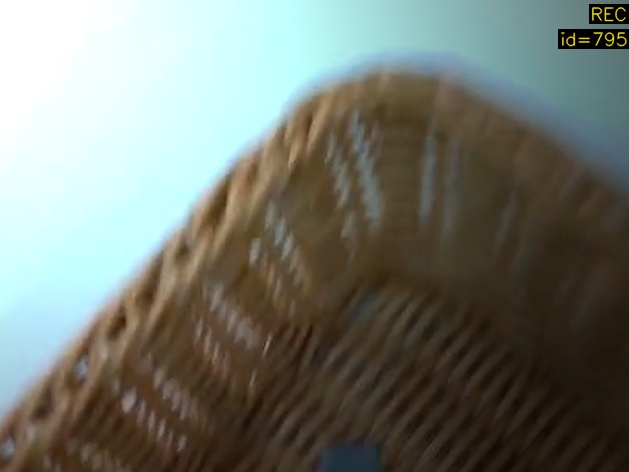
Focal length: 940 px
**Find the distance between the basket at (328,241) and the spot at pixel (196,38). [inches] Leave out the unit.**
4.2

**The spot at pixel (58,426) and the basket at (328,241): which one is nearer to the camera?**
spot at pixel (58,426)

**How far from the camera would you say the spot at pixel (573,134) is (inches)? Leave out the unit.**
12.1

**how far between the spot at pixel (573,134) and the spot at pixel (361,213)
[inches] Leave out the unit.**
3.3

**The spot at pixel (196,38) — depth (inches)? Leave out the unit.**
13.3

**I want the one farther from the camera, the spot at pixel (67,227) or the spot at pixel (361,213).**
spot at pixel (67,227)

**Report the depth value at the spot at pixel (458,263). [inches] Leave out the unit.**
10.9

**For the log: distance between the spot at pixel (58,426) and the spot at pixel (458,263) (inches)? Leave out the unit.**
4.7

